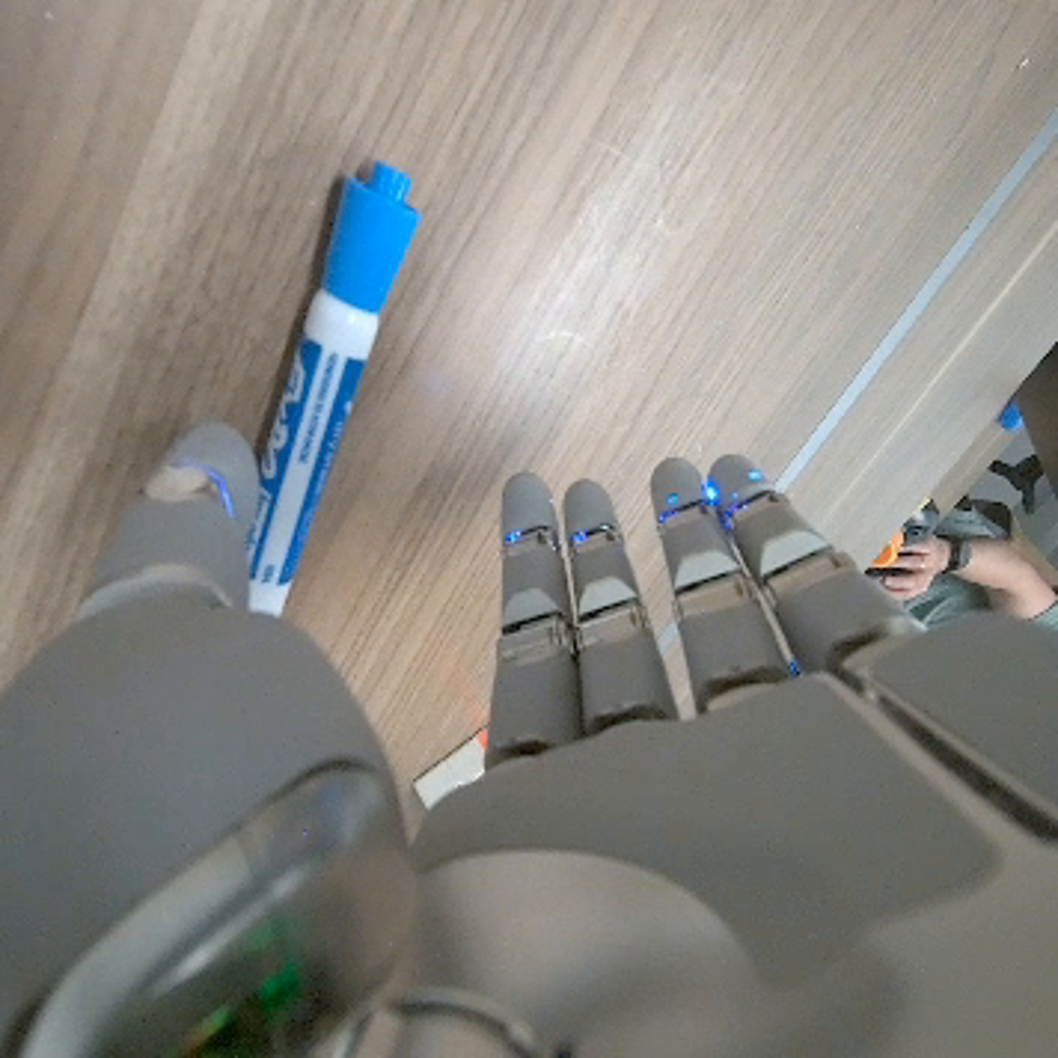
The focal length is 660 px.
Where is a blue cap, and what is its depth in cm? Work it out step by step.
Pixel: (375, 224)
Opposite edges: (333, 225), (404, 245)
Apparent span = √((404 − 333)² + (245 − 225)²) = 74 px
Physical span ≈ 1.5 cm
Distance = focal length × physical span ÷ apparent span = 660 × 1.5 ÷ 74 = 13.4 cm
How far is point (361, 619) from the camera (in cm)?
23.0
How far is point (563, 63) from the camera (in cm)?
15.8
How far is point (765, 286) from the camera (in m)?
0.253
